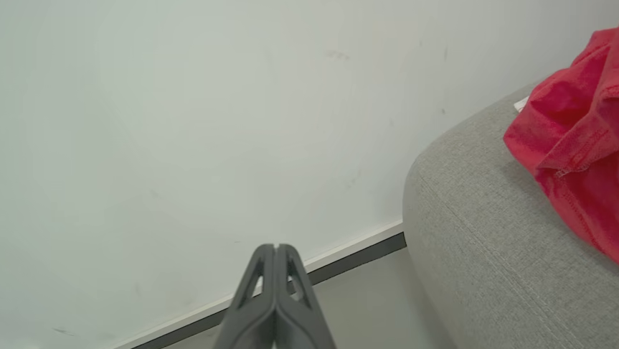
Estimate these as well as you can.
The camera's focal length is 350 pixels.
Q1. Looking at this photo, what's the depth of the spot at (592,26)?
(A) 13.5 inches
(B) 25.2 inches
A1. B

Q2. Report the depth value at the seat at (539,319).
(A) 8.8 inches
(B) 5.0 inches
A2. A

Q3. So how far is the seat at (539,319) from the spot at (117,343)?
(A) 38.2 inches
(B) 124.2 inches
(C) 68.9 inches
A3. A

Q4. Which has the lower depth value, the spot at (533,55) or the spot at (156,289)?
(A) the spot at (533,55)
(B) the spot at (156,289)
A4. A

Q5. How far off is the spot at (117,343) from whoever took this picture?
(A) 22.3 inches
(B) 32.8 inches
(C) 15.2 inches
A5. B

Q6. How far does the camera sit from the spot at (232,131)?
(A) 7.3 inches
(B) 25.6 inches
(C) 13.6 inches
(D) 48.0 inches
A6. B

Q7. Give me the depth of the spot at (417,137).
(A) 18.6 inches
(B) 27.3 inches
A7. B

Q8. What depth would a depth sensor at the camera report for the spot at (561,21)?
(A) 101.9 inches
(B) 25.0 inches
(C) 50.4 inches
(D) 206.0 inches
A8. B

